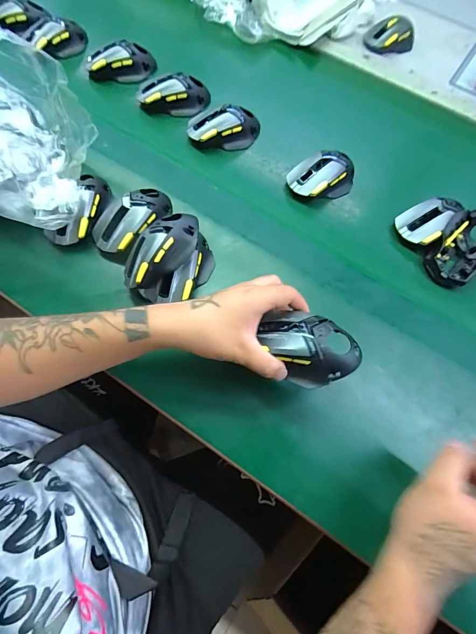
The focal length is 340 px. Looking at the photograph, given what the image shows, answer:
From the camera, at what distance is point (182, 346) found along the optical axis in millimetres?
326

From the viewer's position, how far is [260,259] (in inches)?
18.40

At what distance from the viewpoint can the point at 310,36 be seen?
616 mm

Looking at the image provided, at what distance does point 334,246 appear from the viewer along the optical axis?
476 mm

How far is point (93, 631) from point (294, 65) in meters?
0.862

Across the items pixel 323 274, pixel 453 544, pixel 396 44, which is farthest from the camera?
pixel 396 44

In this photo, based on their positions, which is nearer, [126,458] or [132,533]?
[132,533]

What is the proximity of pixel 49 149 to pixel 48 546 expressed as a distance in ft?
1.543

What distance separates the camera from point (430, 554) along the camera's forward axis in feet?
0.854

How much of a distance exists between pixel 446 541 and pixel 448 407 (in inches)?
7.08

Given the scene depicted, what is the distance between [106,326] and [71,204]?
0.200 metres

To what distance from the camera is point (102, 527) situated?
1.158 feet

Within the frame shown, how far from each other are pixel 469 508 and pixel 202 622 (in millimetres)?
385

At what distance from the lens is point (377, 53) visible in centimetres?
62.6

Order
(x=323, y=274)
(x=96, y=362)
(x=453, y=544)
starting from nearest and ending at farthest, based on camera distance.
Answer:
1. (x=453, y=544)
2. (x=96, y=362)
3. (x=323, y=274)

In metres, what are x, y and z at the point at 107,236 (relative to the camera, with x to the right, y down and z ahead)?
(-0.171, -0.106, 0.442)

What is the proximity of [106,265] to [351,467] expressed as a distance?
1.295 feet

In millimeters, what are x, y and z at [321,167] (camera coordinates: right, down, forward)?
(121, -217, 488)

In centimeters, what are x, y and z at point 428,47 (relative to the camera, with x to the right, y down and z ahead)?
(36.1, -51.1, 63.8)

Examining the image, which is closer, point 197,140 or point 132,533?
point 132,533

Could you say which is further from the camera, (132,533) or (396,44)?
(396,44)

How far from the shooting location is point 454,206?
47.0 cm

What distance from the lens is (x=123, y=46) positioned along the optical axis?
0.550m
